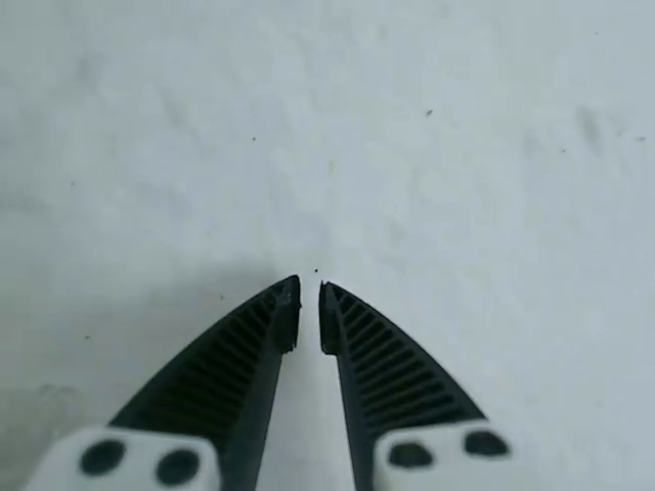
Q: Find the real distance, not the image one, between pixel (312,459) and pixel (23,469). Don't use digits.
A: Ten centimetres
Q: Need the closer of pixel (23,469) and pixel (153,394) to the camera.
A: Pixel (153,394)
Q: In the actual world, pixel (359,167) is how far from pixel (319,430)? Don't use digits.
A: Ten centimetres
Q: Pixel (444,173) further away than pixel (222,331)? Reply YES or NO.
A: YES
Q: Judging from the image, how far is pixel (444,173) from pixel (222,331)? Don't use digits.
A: Twelve centimetres
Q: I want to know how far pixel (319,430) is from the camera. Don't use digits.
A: Seventeen centimetres
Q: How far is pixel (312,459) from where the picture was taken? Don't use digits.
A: Seventeen centimetres
